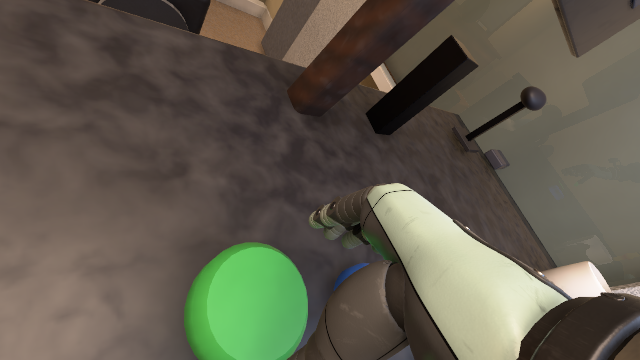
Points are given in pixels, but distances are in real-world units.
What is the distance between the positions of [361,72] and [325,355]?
0.333 meters

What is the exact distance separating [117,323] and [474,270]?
215mm

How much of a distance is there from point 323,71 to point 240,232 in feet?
0.757

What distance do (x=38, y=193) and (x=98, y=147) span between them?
0.172ft

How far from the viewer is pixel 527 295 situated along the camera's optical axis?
2.60 inches

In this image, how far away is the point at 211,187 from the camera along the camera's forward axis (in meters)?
0.266

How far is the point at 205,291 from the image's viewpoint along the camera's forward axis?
0.193m

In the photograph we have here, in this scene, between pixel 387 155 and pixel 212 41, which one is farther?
pixel 387 155

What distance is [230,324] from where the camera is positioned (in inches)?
7.50

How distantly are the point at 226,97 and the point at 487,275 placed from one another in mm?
334

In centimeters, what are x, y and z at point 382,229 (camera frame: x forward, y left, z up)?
(11.2, -2.6, -2.0)

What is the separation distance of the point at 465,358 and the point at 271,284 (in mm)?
181

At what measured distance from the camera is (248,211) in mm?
277

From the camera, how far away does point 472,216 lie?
61.1cm

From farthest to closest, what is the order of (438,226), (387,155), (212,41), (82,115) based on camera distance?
(387,155) → (212,41) → (82,115) → (438,226)

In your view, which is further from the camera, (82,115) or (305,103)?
(305,103)

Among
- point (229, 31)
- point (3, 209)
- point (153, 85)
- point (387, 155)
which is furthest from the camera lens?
point (229, 31)

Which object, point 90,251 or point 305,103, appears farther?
point 305,103

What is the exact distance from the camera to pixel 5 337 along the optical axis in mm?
149

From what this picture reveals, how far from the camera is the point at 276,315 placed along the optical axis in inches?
8.37

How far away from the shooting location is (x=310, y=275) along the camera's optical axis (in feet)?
0.932

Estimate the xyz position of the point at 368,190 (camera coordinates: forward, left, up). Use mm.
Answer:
(151, -27, -6)

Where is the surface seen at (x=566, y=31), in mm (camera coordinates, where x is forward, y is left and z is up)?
(473, -427, 257)
